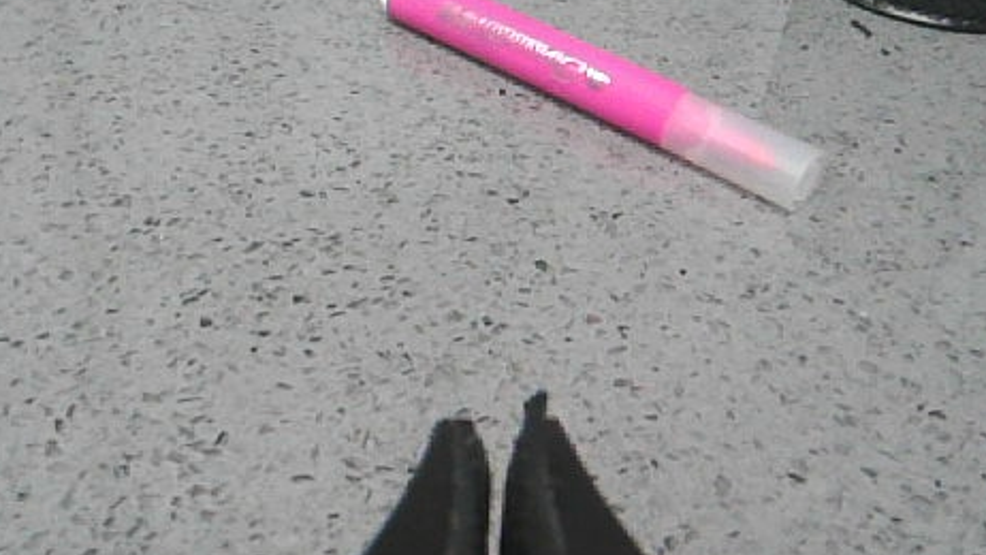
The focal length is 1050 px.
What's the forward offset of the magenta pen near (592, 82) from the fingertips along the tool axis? approx. 15.6 cm
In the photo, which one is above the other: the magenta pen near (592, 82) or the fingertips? the magenta pen near (592, 82)
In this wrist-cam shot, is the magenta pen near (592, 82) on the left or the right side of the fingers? right
